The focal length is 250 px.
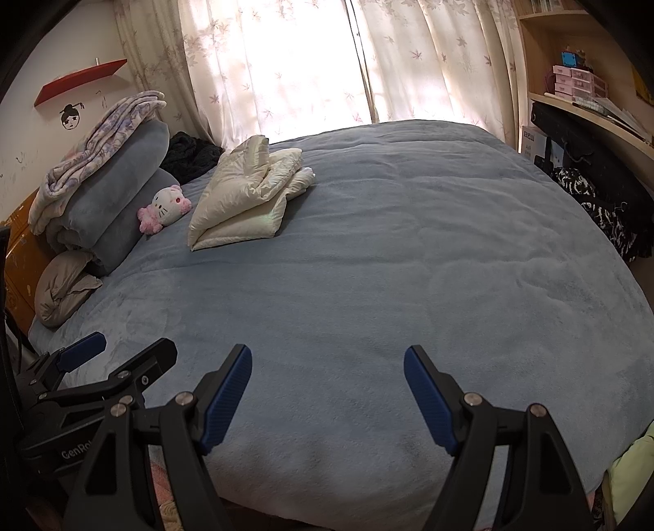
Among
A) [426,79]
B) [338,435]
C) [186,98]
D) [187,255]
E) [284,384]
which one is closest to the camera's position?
[338,435]

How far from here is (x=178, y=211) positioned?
784 mm

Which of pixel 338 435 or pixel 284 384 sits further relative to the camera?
pixel 284 384

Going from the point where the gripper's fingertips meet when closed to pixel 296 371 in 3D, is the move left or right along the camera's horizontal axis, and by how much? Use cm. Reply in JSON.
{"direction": "left", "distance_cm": 3.9}

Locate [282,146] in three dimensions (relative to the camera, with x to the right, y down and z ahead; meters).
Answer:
(-0.244, -0.712, 1.169)

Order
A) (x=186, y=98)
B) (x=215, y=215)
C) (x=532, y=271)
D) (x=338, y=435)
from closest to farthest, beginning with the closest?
(x=338, y=435)
(x=532, y=271)
(x=215, y=215)
(x=186, y=98)

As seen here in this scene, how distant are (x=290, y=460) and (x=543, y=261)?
483mm

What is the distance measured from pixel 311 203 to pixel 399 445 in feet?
1.78

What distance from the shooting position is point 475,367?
0.24 metres

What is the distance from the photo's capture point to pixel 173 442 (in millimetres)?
54

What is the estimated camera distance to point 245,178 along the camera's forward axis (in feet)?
1.66

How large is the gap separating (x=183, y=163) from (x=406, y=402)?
1485 millimetres

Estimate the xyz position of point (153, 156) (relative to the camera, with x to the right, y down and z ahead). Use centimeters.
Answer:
(-72.8, -52.1, 75.9)

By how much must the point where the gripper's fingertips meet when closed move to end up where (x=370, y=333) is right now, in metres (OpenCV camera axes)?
(0.050, 0.027, 0.170)

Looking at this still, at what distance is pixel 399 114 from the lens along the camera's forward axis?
3.666ft

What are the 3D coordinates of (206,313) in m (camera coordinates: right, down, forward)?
(-0.213, 0.056, 0.400)

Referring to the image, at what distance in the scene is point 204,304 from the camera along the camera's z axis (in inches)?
16.52

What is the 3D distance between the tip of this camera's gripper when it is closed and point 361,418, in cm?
15.2

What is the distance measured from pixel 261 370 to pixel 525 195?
2.258 feet

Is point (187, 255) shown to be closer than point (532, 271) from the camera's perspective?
No

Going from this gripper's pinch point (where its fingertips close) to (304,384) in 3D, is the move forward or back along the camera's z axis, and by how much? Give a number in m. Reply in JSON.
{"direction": "forward", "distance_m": 0.142}

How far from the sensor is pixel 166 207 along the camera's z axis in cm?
75.7

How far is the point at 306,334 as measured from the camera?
318mm

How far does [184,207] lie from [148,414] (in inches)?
36.03

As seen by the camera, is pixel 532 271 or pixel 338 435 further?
pixel 532 271

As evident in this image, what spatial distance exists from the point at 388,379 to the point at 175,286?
47.9cm

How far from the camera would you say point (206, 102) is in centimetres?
111.1
